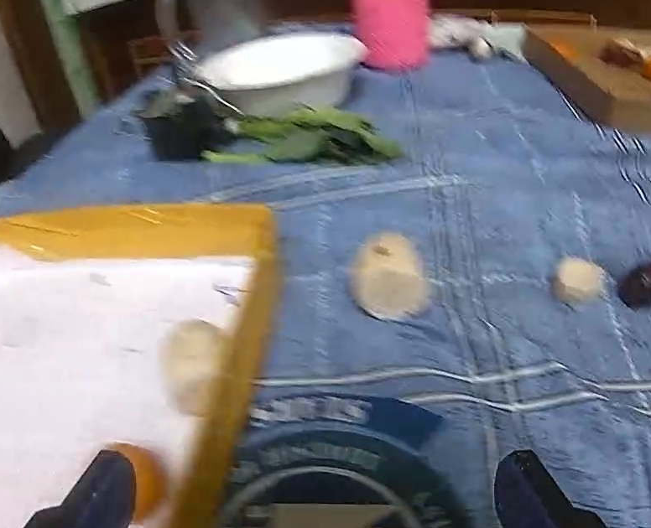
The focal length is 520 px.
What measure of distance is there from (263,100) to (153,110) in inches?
3.45

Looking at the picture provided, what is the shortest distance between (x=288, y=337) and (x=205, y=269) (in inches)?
2.95

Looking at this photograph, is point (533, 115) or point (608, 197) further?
point (533, 115)

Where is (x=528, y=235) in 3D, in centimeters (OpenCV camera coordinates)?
(11.4, -1.8, 27.7)

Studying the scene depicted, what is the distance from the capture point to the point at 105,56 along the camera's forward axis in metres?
1.086

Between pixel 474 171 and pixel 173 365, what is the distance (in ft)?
0.767

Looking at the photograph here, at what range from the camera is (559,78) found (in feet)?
1.470

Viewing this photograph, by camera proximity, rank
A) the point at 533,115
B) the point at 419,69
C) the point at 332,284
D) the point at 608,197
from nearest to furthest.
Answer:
the point at 332,284 < the point at 608,197 < the point at 533,115 < the point at 419,69

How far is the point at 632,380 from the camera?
7.85 inches

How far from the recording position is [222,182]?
0.337 m

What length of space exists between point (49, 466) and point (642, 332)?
0.953 feet

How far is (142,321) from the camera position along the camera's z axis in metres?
0.266

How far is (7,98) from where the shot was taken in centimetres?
128.4

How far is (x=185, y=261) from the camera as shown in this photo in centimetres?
29.5

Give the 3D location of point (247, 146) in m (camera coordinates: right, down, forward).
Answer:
(-0.064, -0.097, 0.413)

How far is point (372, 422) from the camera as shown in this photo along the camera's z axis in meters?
0.204

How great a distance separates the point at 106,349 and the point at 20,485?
0.285ft

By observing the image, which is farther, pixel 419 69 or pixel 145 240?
pixel 419 69

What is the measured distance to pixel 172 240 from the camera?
0.951 feet

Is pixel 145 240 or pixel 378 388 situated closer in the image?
pixel 378 388

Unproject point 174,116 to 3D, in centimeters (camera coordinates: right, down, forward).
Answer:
(-11.5, -11.5, 37.6)

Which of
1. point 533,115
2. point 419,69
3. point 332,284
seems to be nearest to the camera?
point 332,284

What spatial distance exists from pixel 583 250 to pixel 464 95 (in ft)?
0.770
